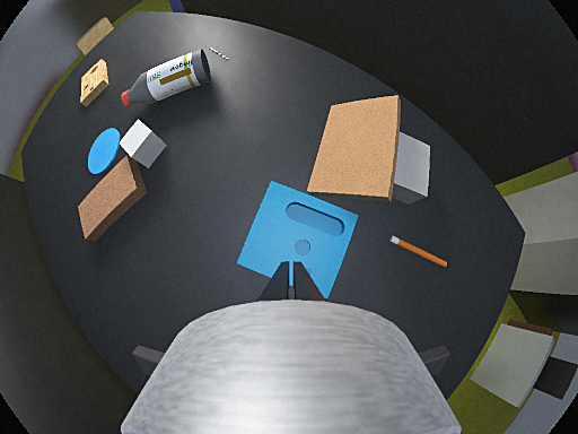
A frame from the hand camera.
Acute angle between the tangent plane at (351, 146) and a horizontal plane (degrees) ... 41
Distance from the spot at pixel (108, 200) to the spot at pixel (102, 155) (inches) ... 5
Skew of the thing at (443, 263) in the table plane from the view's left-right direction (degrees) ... 24
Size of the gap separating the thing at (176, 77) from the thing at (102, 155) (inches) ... 2
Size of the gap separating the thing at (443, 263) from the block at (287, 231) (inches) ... 2
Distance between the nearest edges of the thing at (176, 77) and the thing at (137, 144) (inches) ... 2
